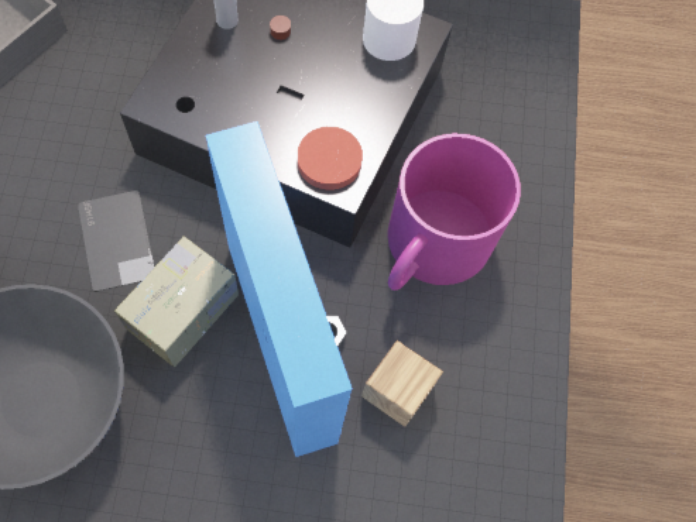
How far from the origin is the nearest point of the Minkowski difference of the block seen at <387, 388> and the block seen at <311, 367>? 3 centimetres
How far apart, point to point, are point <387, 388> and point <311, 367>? 14 centimetres
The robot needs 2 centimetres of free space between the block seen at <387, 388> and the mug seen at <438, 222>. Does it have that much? yes
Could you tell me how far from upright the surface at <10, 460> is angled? 46 deg
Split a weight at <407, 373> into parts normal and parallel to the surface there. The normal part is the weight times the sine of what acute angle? 90 deg
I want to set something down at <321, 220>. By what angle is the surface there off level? 90 deg
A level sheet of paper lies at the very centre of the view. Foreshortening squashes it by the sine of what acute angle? 66 deg
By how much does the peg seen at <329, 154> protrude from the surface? 1 centimetre
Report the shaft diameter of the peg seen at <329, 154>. 5 centimetres
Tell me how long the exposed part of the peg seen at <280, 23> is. 1 centimetre
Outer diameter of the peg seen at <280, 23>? 2 centimetres
